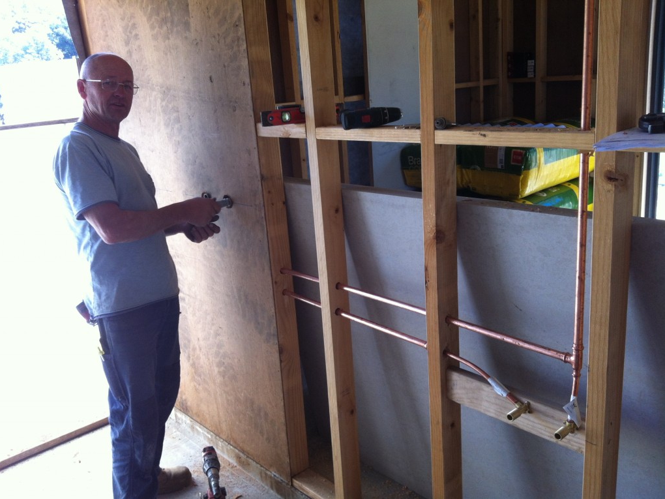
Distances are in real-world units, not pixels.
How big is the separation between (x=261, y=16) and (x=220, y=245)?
0.85m

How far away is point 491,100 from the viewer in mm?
4744

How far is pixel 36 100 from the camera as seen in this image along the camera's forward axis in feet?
8.50

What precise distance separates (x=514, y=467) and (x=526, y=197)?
2.02 metres

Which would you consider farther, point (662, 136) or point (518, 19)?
point (518, 19)

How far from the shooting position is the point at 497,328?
5.12 ft

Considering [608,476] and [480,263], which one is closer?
[608,476]

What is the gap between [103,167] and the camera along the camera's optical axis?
1884 mm

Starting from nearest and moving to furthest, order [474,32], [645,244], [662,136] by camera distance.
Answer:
[662,136]
[645,244]
[474,32]

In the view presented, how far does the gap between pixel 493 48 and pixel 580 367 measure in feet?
12.6

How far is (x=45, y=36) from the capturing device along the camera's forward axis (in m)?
2.58

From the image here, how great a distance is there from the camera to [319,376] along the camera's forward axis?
238cm

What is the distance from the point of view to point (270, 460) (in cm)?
235

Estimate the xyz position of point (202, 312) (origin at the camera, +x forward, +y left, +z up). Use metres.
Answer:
(2.53, 0.55, -0.26)

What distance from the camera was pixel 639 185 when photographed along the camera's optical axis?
13.6 feet

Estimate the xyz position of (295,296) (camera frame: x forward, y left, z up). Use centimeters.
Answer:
(210, 13, -16)

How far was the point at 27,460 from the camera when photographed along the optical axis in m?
2.72

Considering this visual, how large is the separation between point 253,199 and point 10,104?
127 cm

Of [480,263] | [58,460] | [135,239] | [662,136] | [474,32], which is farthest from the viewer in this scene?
[474,32]

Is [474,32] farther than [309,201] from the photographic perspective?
Yes

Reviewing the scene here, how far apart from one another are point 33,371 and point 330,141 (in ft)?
8.77

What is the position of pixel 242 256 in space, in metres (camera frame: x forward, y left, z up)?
(2.20, 0.33, -0.03)

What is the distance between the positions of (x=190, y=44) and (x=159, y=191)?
676 millimetres
